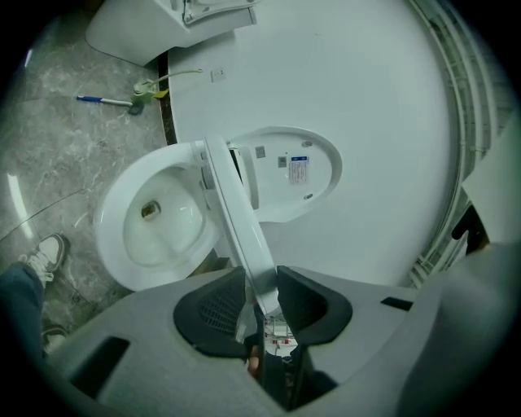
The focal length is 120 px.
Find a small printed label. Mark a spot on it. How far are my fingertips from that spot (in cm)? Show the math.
Where the fingertips would meet: at (269, 263), depth: about 11.0 cm
Small printed label: at (299, 164), depth: about 54.9 cm
Forward = object depth - fingertip depth = 54.9 - 11.0 = 43.9 cm
Right of the fingertips: about 17.4 cm
Down from the fingertips: about -25.4 cm
Straight-line distance = sqrt(forward^2 + right^2 + down^2) = sqrt(43.9^2 + 17.4^2 + (-25.4)^2) = 53.6 cm
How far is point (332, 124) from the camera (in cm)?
50.9
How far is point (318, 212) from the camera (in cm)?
72.1
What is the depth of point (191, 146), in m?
0.31
